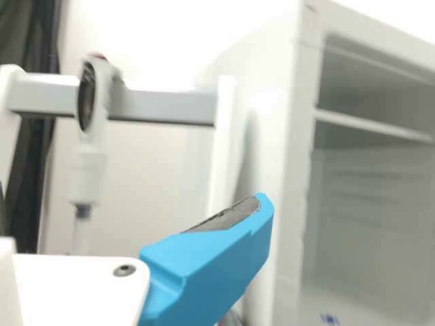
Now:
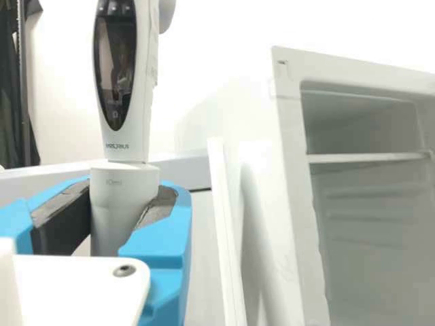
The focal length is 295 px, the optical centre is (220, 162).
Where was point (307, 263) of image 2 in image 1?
[292, 207]
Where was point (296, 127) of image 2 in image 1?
[311, 76]
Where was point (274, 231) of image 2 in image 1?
[268, 175]
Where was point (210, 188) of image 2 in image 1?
[212, 124]
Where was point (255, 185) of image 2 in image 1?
[258, 131]
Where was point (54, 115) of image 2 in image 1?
[82, 53]
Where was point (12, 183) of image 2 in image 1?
[31, 85]
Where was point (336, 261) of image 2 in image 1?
[326, 236]
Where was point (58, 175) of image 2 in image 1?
[74, 85]
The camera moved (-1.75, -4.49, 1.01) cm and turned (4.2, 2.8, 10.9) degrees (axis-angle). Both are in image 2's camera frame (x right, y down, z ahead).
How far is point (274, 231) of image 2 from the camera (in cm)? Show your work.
Same point in image 1: (268, 175)
Lens distortion: small
With the camera's turn undone = (268, 175) rotated by (-4.2, -2.8, -10.9) degrees = (257, 189)
Parallax in y = 189 - 231 = -42 px
Pixels from centre = 189 - 162 = 27 px
Depth = (focal length * move down - pixels from centre * move ahead) / parallax = (295 * (-4.49) - 27 * 1.01) / (-42) = (-1324.55 - 27.27) / (-42) = -1351.82 / (-42) = 32.2 cm
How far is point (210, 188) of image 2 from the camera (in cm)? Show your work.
Same point in image 1: (212, 124)
Lens distortion: small
With the camera's turn undone = (212, 124) rotated by (-4.2, -2.8, -10.9) degrees = (193, 149)
Parallax in y = 149 - 188 = -39 px
Pixels from centre = 149 - 162 = -13 px
Depth = (focal length * move down - pixels from centre * move ahead) / parallax = (295 * (-4.49) - (-13) * 1.01) / (-39) = (-1324.55 - (-13.13)) / (-39) = -1311.42 / (-39) = 33.6 cm
